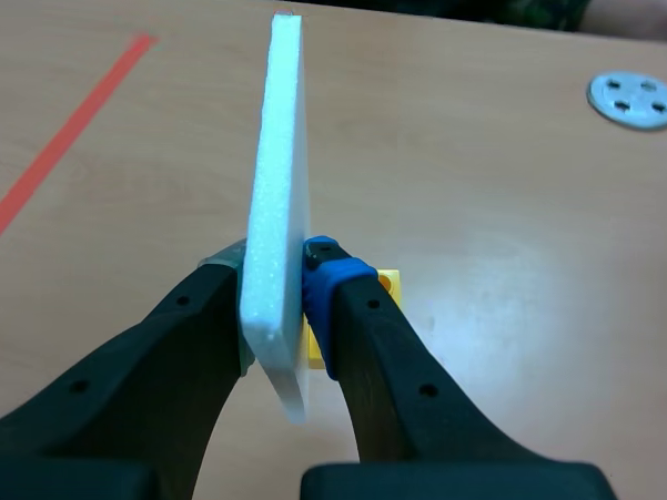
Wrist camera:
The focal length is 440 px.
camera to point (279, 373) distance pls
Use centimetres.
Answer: Approx. 9.9cm.
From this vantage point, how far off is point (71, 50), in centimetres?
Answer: Approx. 44.1cm.
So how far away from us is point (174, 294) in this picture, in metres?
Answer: Approx. 0.094m.
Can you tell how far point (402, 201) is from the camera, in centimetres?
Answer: Approx. 32.5cm.
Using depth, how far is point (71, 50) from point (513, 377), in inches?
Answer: Approx. 19.9in.
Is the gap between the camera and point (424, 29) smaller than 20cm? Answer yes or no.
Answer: No.
